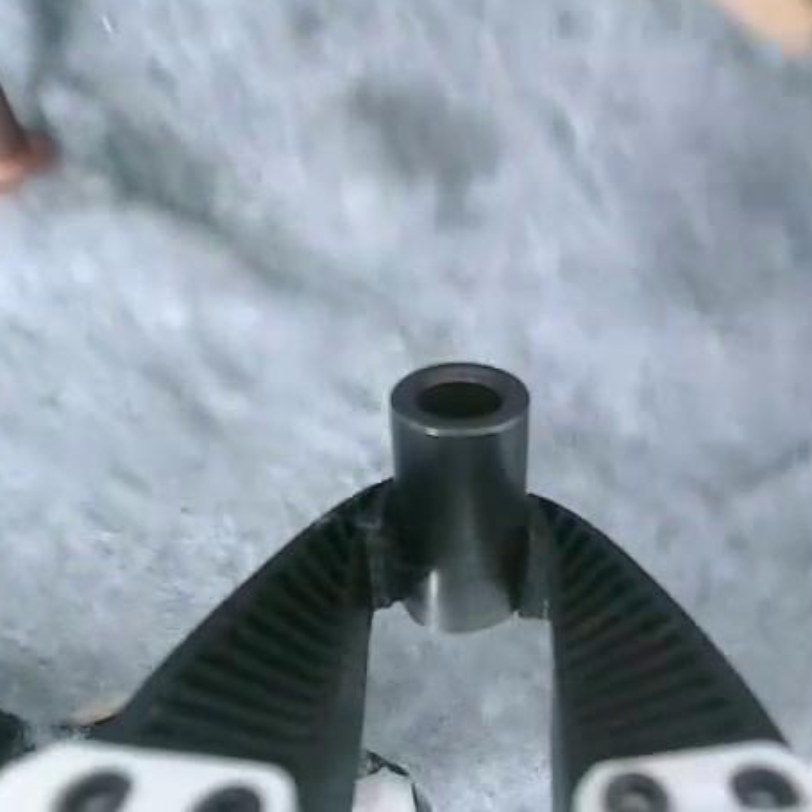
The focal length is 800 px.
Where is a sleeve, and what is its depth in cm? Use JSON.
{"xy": [456, 464], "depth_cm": 10.5}
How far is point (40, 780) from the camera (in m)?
0.071
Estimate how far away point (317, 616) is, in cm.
9.7
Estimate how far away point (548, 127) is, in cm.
15.4
